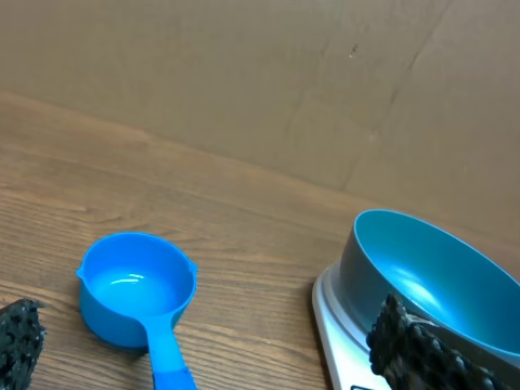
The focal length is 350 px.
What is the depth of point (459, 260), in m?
0.360
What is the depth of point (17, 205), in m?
0.354
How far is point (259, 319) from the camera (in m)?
0.328
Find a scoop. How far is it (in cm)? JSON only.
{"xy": [138, 272], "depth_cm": 31.0}
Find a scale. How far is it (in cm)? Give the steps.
Location: (341, 335)
Opposite edges: (322, 343), (360, 327)
Size in the image = √((360 - 322)² + (343 - 327)²) = 41 px
Physical size ≈ 3.6 cm
Depth = focal length × physical size / size in the image = 350 × 3.6 / 41 = 30.7 cm
